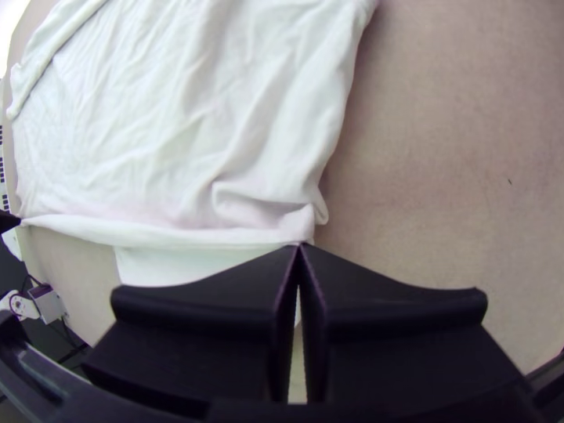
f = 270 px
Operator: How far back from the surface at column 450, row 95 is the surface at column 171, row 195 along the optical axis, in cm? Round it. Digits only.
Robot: 6
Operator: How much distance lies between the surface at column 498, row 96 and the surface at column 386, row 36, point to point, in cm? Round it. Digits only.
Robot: 7
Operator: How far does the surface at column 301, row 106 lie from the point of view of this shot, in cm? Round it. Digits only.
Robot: 12
